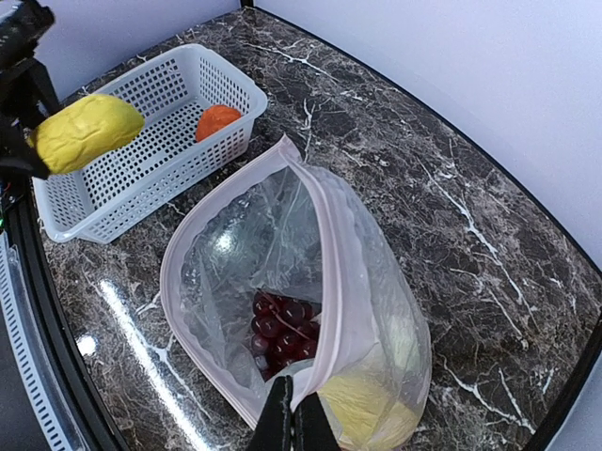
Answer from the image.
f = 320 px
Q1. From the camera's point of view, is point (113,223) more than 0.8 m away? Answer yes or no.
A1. no

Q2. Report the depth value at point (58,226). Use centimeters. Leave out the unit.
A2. 34.0

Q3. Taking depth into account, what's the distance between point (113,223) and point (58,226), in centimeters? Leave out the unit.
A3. 7.7

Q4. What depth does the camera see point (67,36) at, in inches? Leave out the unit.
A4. 21.5

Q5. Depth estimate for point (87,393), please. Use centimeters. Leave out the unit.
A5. 33.0

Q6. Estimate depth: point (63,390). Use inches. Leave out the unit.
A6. 12.9

